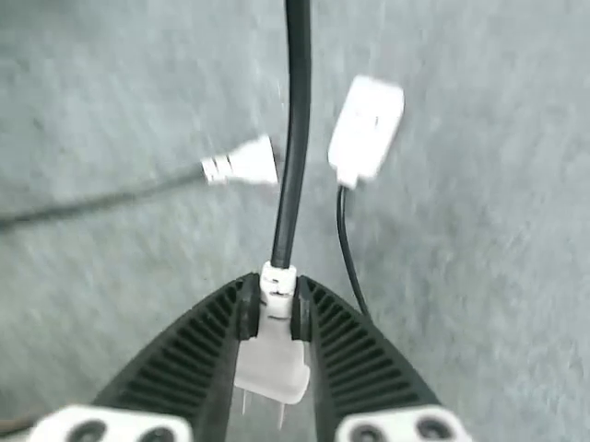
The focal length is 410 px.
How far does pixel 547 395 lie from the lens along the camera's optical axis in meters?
0.319

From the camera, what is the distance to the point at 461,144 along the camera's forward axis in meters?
0.276

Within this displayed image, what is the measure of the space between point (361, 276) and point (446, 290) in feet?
0.209

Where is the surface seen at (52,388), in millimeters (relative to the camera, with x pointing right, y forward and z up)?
(-136, 224, -90)

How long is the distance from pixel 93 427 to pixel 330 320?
5.7 centimetres

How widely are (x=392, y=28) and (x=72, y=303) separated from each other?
241 millimetres

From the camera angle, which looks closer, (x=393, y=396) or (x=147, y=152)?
(x=393, y=396)

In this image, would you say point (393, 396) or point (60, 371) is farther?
point (60, 371)

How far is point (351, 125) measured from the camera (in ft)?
0.800

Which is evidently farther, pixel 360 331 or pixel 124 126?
pixel 124 126

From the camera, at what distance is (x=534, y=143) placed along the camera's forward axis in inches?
11.49

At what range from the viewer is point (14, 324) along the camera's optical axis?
0.708 feet

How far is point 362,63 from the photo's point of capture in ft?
0.823

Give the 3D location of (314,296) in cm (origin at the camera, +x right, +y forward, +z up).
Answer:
(0.3, 11.8, -2.1)

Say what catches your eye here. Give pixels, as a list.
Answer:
- white plug (268, 361)
- black cable (296, 138)

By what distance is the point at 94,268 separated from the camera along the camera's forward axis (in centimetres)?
22.3

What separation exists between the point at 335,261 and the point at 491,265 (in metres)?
0.117

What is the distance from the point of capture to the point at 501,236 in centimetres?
29.3
